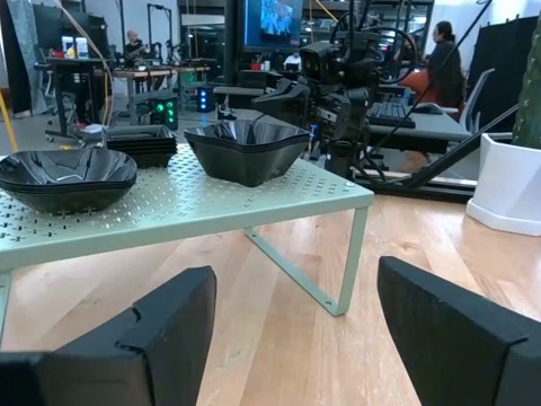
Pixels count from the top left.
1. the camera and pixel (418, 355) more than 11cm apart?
No.
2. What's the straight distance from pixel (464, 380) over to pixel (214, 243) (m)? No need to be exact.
0.46m or so.
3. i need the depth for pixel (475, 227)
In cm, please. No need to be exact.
It's about 62cm away.
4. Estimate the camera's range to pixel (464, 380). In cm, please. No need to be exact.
Pixel (464, 380) sits about 7cm away.
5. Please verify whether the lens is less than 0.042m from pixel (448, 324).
No.
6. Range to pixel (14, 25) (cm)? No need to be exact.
Roughly 332cm.
